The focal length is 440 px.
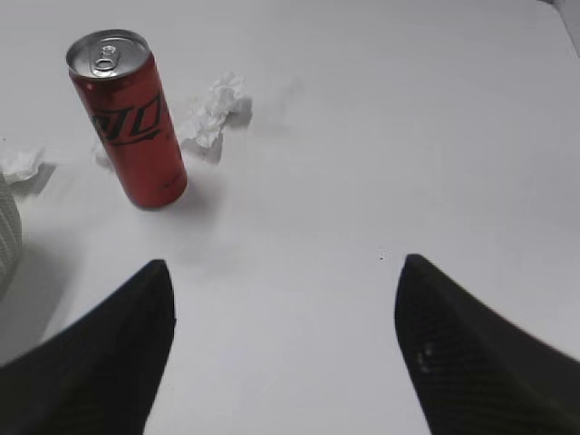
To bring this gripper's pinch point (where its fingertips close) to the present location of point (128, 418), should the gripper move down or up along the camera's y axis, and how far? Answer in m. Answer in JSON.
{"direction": "down", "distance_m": 0.018}

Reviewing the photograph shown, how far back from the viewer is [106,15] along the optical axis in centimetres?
56.4

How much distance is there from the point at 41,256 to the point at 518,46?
1.808 ft

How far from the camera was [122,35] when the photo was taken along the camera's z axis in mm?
301

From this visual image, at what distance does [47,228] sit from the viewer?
37.2 centimetres

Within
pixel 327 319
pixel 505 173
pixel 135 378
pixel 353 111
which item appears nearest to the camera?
pixel 135 378

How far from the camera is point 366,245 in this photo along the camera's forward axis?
0.365 m

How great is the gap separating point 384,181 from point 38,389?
14.35 inches

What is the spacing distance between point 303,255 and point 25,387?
297 millimetres

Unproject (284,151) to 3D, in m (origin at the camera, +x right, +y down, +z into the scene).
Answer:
(-0.008, -0.048, 0.428)

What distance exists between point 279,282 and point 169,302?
0.758 ft

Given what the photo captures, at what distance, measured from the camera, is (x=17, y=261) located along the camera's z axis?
35.4cm

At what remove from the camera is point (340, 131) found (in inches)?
17.56

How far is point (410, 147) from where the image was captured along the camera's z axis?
43.4 centimetres

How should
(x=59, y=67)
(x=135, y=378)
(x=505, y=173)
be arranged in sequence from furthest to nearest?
(x=59, y=67)
(x=505, y=173)
(x=135, y=378)

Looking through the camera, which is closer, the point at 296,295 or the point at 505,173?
the point at 296,295

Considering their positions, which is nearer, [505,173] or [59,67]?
[505,173]

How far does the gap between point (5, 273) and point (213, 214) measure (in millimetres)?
158

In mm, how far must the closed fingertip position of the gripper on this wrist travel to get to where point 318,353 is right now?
207

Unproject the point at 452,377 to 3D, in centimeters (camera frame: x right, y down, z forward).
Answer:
(3.2, 3.5, 8.8)

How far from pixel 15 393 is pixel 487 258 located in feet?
1.161

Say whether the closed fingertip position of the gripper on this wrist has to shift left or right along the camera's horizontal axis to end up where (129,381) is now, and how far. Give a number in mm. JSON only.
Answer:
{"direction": "left", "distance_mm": 32}

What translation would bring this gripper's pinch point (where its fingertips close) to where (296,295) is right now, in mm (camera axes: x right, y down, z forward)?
(5, 47, 216)

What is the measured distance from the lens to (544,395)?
0.204 ft

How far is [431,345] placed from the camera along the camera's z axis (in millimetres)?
98

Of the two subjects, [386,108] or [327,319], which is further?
[386,108]

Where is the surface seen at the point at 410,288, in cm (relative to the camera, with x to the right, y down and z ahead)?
(2.9, 2.1, 10.9)
